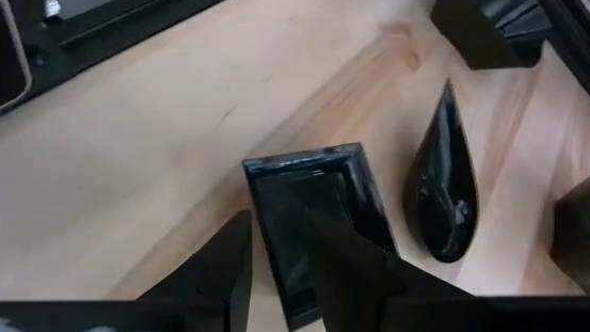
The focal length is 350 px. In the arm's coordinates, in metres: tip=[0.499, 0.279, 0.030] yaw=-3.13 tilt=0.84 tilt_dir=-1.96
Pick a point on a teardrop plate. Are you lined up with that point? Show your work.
Teardrop plate: at (439, 194)
Spot straight below the gripper: (247, 247)
Gap right in the picture ≈ 0.099 m
Gap up in the picture ≈ 0.031 m
Picture right, in the arm's axes = (cos(yaw), sin(yaw)) = (cos(-3.13), sin(-3.13)) = (-1.000, -0.012)
Picture up, in the arm's axes = (-sin(yaw), cos(yaw)) = (0.012, -1.000)
Move = gap right · picture right + gap up · picture up = 0.099 · (-1.000, -0.012) + 0.031 · (0.012, -1.000) = (-0.099, -0.032) m
Target = tip + move = (0.499, 0.279) + (-0.099, -0.032) = (0.400, 0.247) m
Distance to move = √((-0.099)² + (-0.032)²) = 0.104 m
Lined up (within 0.02 m)? 0.104 ≥ 0.02, so no
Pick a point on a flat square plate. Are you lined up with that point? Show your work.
Flat square plate: at (335, 198)
Spot straight below the gripper: (247, 247)
Gap right in the picture ≈ 0.040 m
Gap up in the picture ≈ 0.024 m
Picture right, in the arm's axes = (cos(yaw), sin(yaw)) = (cos(-3.13), sin(-3.13)) = (-1.000, -0.012)
Picture up, in the arm's axes = (-sin(yaw), cos(yaw)) = (0.012, -1.000)
Move = gap right · picture right + gap up · picture up = 0.040 · (-1.000, -0.012) + 0.024 · (0.012, -1.000) = (-0.040, -0.024) m
Target = tip + move = (0.499, 0.279) + (-0.040, -0.024) = (0.459, 0.255) m
Distance to move = √((-0.040)² + (-0.024)²) = 0.047 m
Lined up (within 0.02 m)? 0.047 ≥ 0.02, so no
